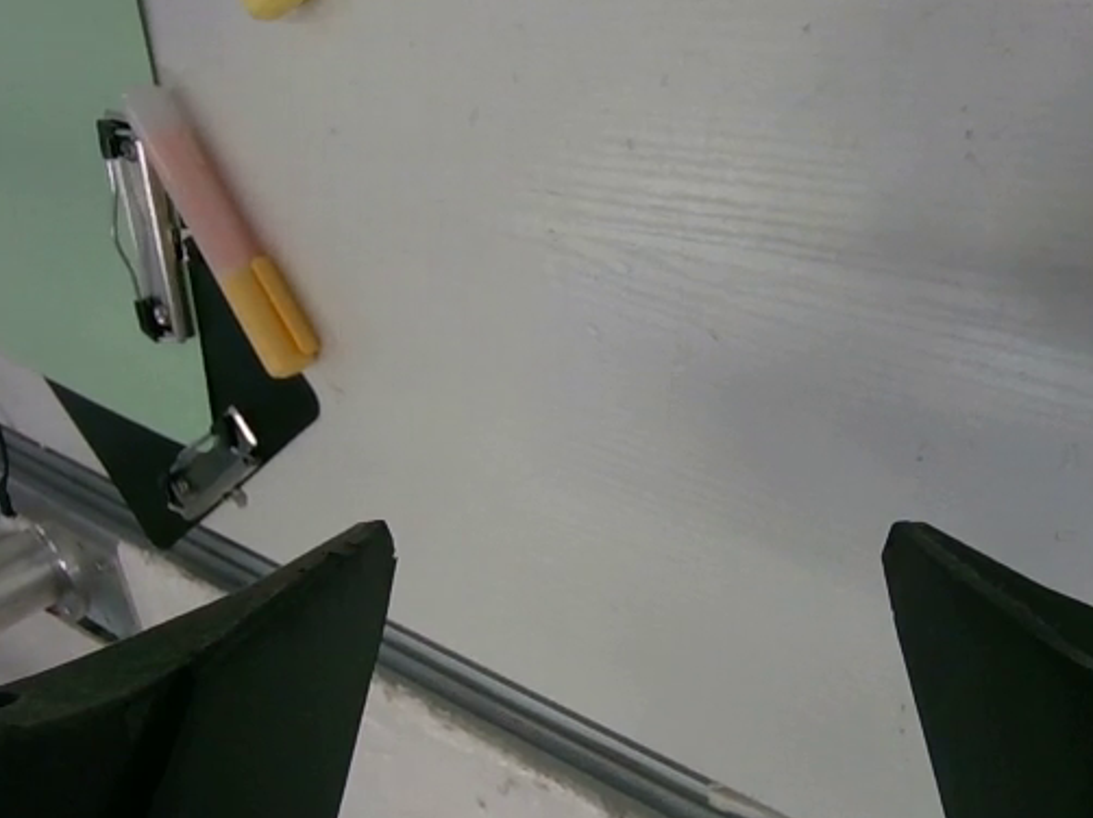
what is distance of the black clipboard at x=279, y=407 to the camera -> 37.0 cm.
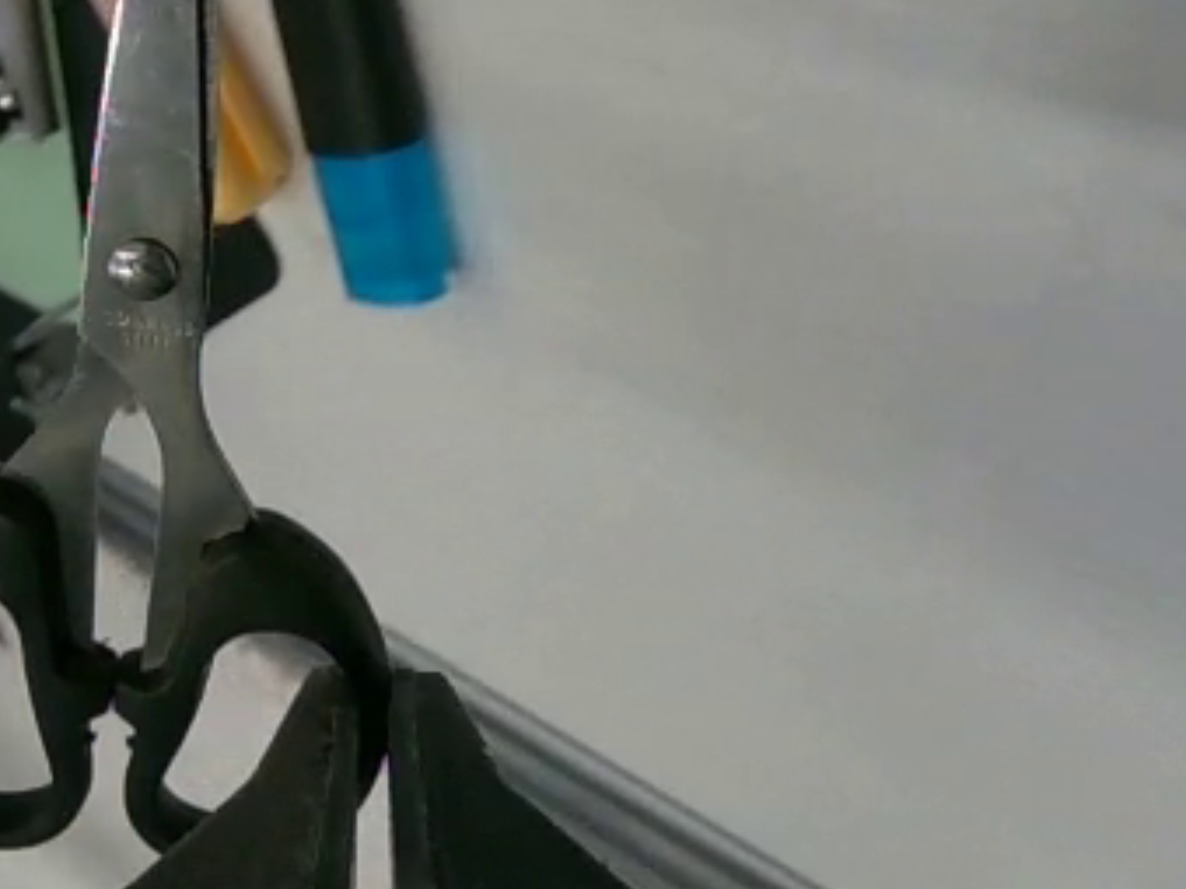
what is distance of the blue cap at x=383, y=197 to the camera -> 26.7 cm.
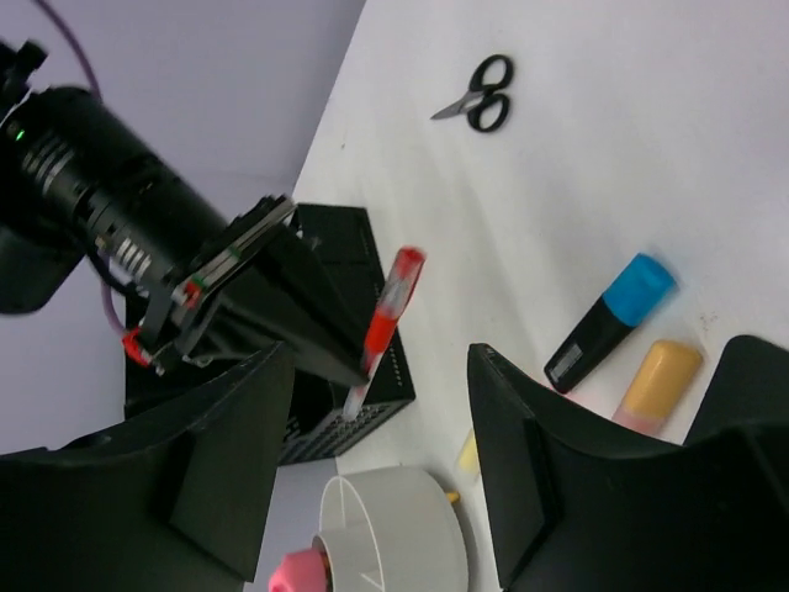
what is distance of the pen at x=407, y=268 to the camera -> 17.4 cm.
